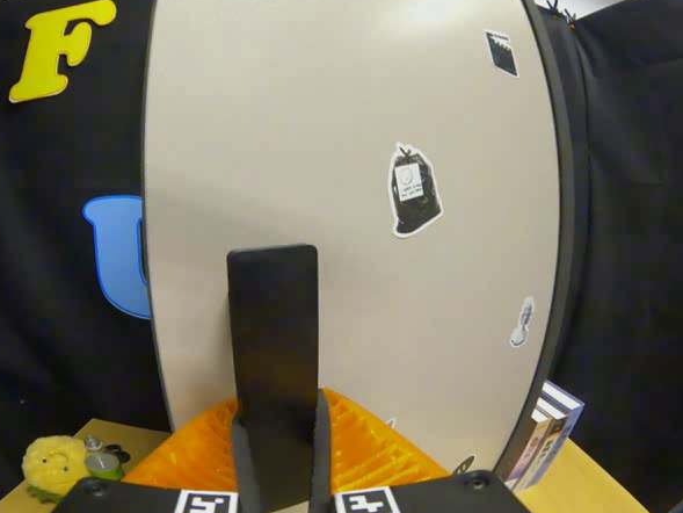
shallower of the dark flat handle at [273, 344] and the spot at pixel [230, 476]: spot at pixel [230, 476]
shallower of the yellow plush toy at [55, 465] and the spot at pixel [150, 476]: spot at pixel [150, 476]
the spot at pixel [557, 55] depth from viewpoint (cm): 87.3
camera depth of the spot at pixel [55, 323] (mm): 650
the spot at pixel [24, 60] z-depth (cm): 52.9
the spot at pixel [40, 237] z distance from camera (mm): 625
